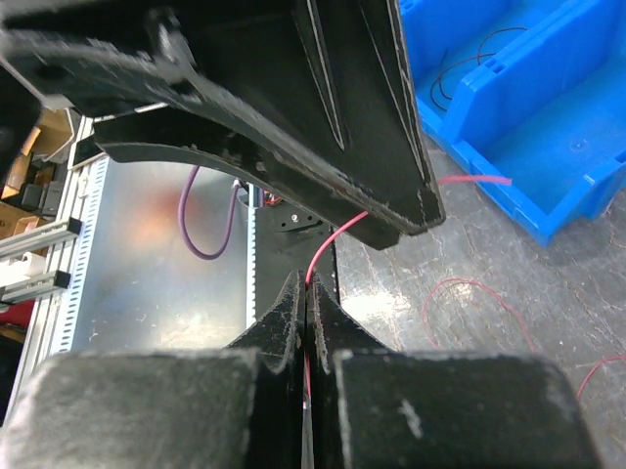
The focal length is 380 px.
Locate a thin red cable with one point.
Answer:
[328,241]

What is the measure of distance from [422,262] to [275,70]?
1.217 ft

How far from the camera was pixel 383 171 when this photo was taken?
112 mm

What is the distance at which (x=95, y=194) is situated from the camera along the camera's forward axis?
29.64 inches

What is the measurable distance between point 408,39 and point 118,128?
0.441 metres

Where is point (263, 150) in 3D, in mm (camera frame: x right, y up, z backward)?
(-18, 32, -144)

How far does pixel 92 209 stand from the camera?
740mm

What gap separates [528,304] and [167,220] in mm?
536

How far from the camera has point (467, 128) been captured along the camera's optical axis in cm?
40.8

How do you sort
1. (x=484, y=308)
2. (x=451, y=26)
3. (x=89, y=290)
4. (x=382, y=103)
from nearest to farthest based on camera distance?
(x=382, y=103) → (x=484, y=308) → (x=451, y=26) → (x=89, y=290)

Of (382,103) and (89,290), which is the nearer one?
(382,103)

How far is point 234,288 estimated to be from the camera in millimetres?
534

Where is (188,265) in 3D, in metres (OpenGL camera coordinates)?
(-0.188, -0.046, -0.585)

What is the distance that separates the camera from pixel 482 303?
0.402 metres

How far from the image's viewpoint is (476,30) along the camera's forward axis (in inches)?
20.37

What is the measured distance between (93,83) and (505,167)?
0.445 metres

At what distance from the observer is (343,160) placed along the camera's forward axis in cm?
11.0

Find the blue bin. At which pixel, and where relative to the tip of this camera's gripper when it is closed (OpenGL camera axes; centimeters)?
(528, 117), offset (26.0, 15.7, -29.9)

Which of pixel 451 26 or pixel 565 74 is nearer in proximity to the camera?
pixel 565 74
